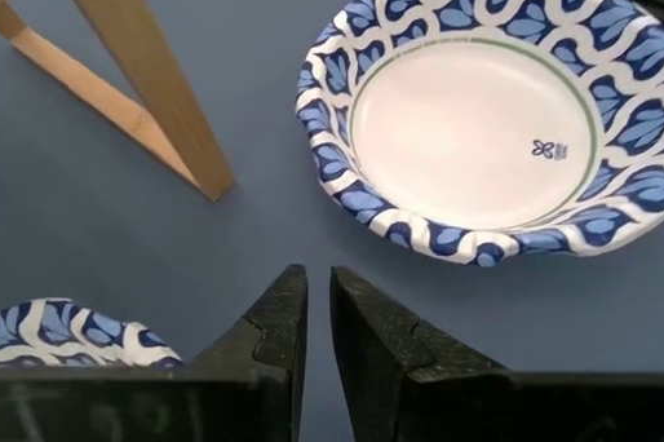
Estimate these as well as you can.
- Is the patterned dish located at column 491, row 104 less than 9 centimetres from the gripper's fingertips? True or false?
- false
